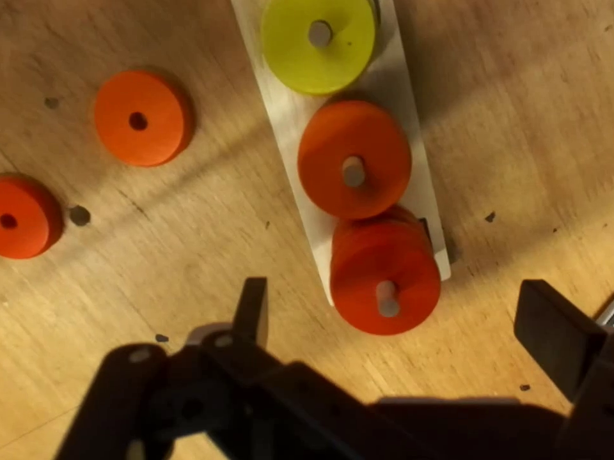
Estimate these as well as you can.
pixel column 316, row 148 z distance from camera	5.8 inches
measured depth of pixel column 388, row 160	5.8 inches
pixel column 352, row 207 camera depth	6.0 inches
